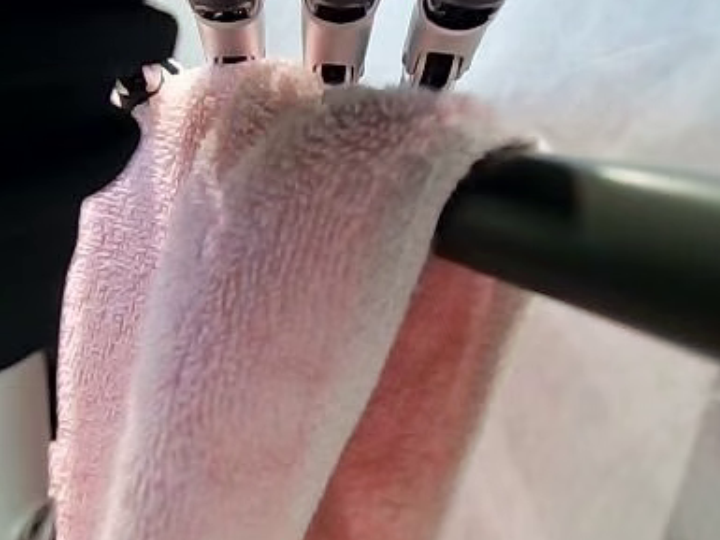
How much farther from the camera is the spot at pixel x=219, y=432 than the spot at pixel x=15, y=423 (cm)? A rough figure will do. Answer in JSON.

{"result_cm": 5}

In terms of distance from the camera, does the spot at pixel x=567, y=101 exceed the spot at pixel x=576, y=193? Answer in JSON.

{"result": true}

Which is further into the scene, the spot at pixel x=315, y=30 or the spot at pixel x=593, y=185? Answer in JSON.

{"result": "spot at pixel x=315, y=30"}

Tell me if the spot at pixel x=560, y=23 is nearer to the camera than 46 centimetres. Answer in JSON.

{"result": true}

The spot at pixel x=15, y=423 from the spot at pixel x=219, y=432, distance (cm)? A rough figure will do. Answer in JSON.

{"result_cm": 6}

